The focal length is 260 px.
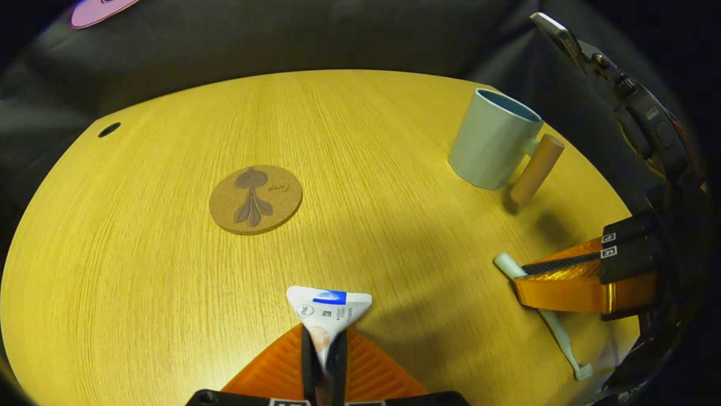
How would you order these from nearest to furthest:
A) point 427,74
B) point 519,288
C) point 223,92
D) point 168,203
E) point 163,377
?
1. point 163,377
2. point 519,288
3. point 168,203
4. point 223,92
5. point 427,74

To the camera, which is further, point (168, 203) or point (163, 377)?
point (168, 203)

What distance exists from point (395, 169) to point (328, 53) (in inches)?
16.90

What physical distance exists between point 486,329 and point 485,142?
158mm

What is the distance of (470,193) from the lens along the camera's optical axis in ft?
0.705

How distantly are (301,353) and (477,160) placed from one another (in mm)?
209

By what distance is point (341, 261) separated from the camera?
0.494 feet

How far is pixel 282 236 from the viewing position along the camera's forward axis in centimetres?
15.9

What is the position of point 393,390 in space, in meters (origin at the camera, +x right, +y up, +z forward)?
(0.015, -0.077, 0.069)

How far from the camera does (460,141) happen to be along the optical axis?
0.217 metres

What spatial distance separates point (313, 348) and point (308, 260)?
61 mm

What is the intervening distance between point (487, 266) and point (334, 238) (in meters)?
0.110

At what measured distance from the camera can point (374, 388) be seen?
71mm

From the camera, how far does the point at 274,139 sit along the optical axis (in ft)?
0.785

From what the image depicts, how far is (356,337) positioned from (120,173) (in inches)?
11.86

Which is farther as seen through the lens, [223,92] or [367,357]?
[223,92]

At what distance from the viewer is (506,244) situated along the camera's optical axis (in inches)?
7.00

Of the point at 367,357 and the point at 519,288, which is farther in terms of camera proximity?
the point at 519,288

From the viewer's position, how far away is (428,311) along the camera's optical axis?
5.21 inches

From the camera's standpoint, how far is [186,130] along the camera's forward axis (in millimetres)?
252

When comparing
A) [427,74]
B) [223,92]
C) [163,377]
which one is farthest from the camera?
[427,74]

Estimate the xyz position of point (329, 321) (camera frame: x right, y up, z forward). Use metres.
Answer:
(-0.014, -0.068, 0.115)

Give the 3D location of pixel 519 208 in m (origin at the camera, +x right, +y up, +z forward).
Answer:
(0.154, -0.001, 0.212)
